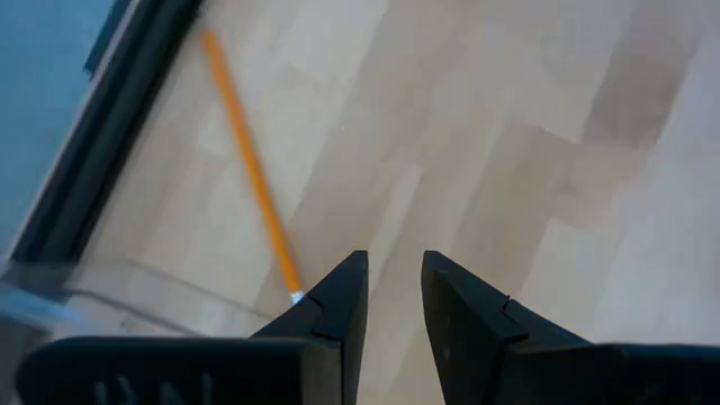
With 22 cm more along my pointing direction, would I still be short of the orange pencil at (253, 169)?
nope
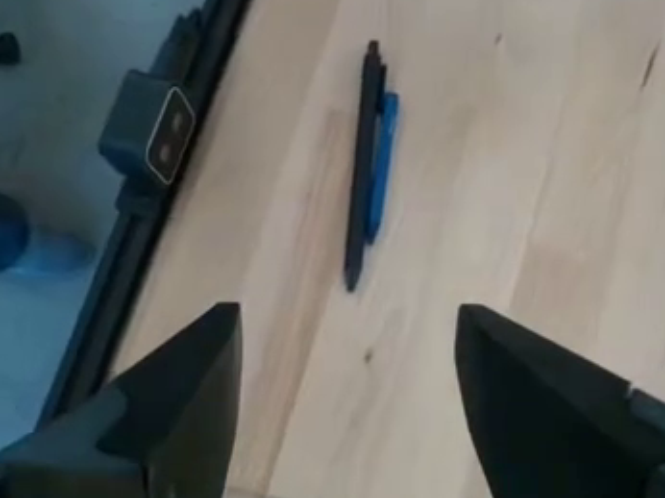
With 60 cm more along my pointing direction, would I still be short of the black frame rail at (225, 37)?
nope
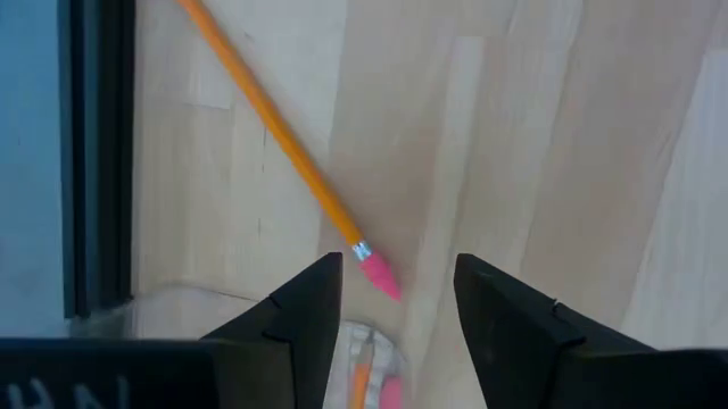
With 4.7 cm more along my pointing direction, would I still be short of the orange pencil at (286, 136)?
yep
